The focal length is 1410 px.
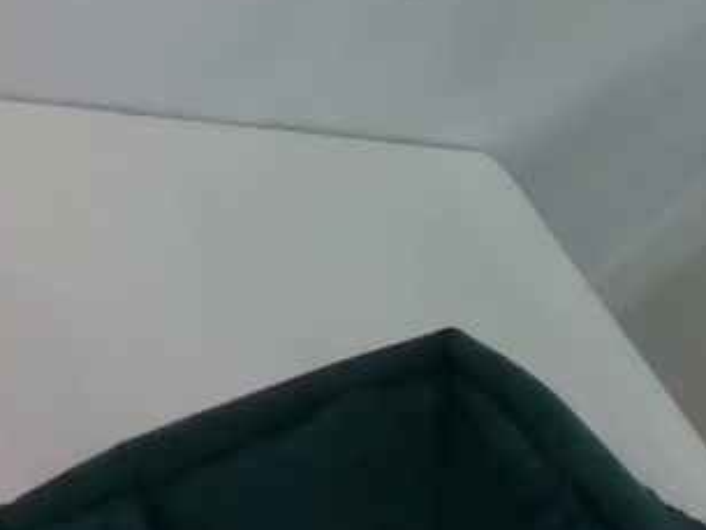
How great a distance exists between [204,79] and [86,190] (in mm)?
92

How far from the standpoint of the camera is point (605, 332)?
85.3cm

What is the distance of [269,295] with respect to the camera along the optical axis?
1.959ft

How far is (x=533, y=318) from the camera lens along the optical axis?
78.8 centimetres

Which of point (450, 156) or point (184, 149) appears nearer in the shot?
point (184, 149)

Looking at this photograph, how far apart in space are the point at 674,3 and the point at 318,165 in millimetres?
270

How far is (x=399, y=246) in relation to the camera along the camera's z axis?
0.719 metres

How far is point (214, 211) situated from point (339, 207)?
10.5cm

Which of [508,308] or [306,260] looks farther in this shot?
[508,308]

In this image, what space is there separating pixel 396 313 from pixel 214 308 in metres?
0.135

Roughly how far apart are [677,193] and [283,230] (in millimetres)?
688

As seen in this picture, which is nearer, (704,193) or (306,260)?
(306,260)

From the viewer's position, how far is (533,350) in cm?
76.0

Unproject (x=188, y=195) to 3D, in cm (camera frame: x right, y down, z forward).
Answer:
(-6.9, -2.9, 59.9)

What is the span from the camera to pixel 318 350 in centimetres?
59.7

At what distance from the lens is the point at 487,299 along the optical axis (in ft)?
2.488

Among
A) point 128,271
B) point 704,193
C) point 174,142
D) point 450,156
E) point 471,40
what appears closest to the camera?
point 128,271

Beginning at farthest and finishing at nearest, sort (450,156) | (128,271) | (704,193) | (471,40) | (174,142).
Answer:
(704,193) > (450,156) > (471,40) > (174,142) > (128,271)

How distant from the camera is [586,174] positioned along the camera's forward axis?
1053mm

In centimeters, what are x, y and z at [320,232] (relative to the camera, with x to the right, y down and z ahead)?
(-1.5, -1.5, 66.4)

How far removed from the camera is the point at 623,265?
137.2cm

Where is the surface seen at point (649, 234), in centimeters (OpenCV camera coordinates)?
(28.0, -2.8, 132.0)

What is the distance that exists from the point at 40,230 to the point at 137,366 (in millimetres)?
60
